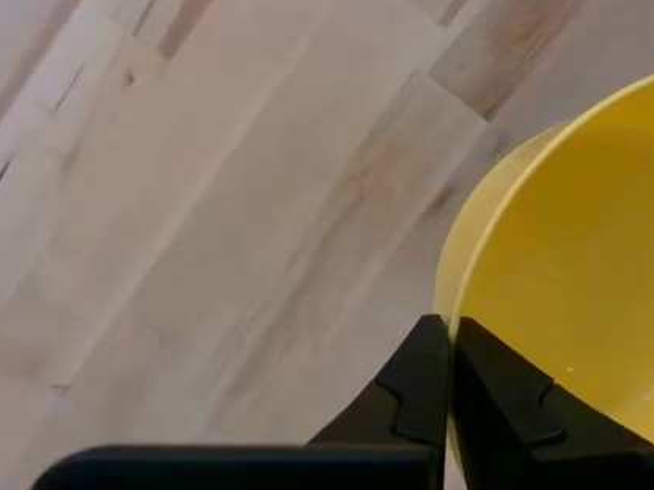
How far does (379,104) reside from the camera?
0.794 ft

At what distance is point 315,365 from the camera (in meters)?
0.26

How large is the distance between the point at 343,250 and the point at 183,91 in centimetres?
10.3

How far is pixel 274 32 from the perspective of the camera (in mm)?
240

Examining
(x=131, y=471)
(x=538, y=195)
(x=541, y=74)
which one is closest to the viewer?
(x=131, y=471)

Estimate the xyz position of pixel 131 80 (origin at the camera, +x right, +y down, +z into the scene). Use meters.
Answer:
(-0.087, -0.074, 0.246)

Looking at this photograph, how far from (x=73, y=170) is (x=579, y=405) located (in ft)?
0.81

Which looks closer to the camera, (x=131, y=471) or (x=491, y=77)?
(x=131, y=471)

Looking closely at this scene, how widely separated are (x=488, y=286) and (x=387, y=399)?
73mm

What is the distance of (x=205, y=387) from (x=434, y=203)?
0.483 ft

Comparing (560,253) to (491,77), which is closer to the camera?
(560,253)

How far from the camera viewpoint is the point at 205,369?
0.26 meters

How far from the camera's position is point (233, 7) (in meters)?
0.24

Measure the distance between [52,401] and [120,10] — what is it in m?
0.19

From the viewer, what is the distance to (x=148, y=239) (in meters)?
0.26

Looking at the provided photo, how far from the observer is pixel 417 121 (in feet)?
0.79

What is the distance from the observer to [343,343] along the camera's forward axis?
0.26 metres

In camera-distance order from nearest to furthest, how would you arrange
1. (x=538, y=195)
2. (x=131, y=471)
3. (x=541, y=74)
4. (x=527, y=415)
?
(x=131, y=471)
(x=527, y=415)
(x=538, y=195)
(x=541, y=74)

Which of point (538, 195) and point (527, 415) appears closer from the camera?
point (527, 415)

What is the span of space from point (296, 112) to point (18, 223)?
0.14 meters

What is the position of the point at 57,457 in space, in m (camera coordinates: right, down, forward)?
(-0.134, 0.108, 0.273)

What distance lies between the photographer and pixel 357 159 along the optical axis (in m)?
0.25

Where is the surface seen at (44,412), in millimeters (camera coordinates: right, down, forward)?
(-138, 83, 270)
